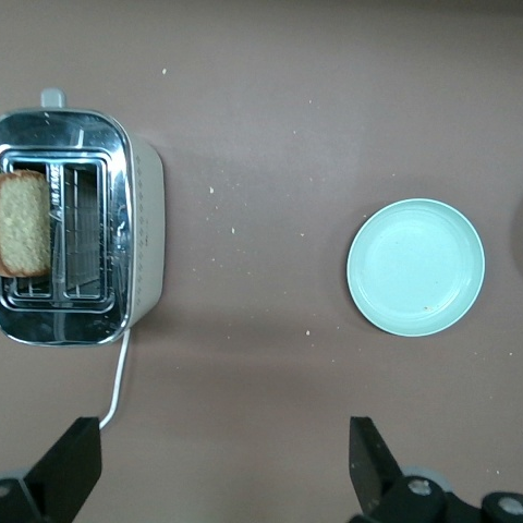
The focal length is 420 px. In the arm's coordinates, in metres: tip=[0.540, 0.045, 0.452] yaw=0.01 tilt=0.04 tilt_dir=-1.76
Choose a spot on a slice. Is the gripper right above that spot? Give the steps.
Slice: at (13, 201)
Spot straight below the gripper: (249, 267)
Offset right in the image ≈ -0.222 m
Offset up in the image ≈ 0.096 m
Image right, in the arm's axes = (cos(yaw), sin(yaw)) = (cos(0.01), sin(0.01)) = (1.000, 0.010)
Image up, in the arm's axes = (-sin(yaw), cos(yaw)) = (-0.010, 1.000)
Move = offset right × image right + offset up × image up = -0.222 × (1.000, 0.010) + 0.096 × (-0.010, 1.000) = (-0.223, 0.094) m
New position = tip + move = (0.540, 0.045) + (-0.223, 0.094) = (0.317, 0.139) m
Distance to move = √((-0.223)² + 0.094²) = 0.242 m
Lined up (within 0.02 m)? 0.242 ≥ 0.02, so no
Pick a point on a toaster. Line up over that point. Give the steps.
Toaster: at (102, 173)
Spot straight below the gripper: (249, 267)
Offset right in the image ≈ -0.144 m
Offset up in the image ≈ 0.123 m
Image right, in the arm's axes = (cos(yaw), sin(yaw)) = (cos(0.01), sin(0.01)) = (1.000, 0.010)
Image up, in the arm's axes = (-sin(yaw), cos(yaw)) = (-0.010, 1.000)
Move = offset right × image right + offset up × image up = -0.144 × (1.000, 0.010) + 0.123 × (-0.010, 1.000) = (-0.145, 0.122) m
New position = tip + move = (0.540, 0.045) + (-0.145, 0.122) = (0.395, 0.167) m
Distance to move = √((-0.145)² + 0.122²) = 0.189 m
Lined up already (within 0.02 m)? 0.189 ≥ 0.02, so no
